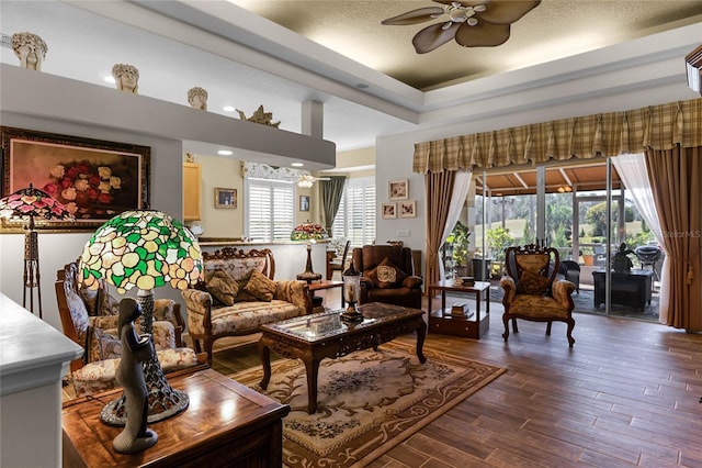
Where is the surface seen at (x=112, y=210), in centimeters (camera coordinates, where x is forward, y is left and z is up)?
(412, 246, 24)

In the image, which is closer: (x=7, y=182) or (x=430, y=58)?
(x=7, y=182)

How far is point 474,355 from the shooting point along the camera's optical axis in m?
3.93

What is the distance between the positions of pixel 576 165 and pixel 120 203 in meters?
6.02

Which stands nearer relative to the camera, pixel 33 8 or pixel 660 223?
pixel 33 8

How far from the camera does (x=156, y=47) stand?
4.04m

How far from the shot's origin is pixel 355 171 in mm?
10312

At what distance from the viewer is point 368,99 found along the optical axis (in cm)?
585

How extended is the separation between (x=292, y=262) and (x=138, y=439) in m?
4.82

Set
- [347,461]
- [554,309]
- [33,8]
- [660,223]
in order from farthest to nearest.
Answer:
[660,223]
[554,309]
[33,8]
[347,461]

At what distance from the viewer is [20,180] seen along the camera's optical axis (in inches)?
140

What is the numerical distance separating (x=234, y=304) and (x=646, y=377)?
3.86 metres

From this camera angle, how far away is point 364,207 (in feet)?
34.0

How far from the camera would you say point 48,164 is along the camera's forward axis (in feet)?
12.1

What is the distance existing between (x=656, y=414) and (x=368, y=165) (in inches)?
293

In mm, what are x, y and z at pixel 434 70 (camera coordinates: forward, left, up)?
(5973, -1256, 2438)

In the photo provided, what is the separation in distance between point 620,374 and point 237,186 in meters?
7.80

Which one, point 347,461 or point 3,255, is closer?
point 347,461

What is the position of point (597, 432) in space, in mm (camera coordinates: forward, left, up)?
(2467, -1522, -1224)

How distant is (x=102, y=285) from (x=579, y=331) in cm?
512

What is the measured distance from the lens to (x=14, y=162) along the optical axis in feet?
11.5

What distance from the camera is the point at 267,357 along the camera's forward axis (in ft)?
10.2

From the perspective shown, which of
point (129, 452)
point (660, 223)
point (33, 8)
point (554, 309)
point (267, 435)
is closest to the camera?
point (129, 452)
